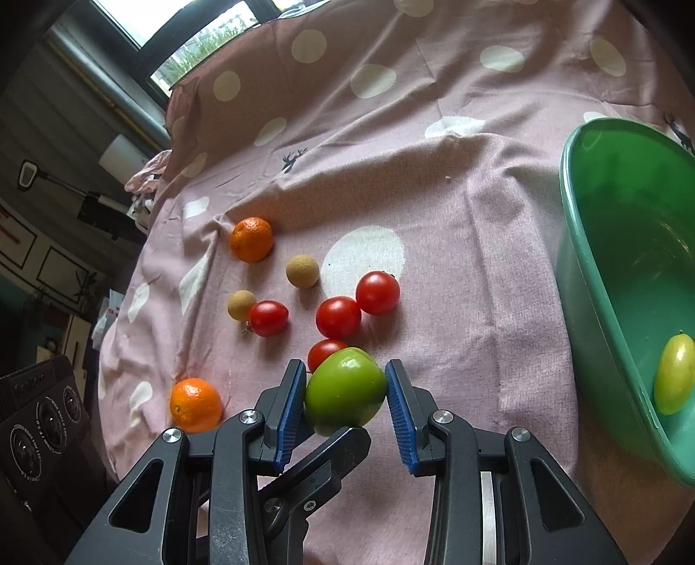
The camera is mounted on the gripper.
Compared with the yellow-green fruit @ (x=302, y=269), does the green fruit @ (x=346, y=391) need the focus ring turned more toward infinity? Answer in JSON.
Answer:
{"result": "no"}
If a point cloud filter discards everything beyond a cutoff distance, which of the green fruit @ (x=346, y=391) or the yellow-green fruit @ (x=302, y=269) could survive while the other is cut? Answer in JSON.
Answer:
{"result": "the green fruit"}
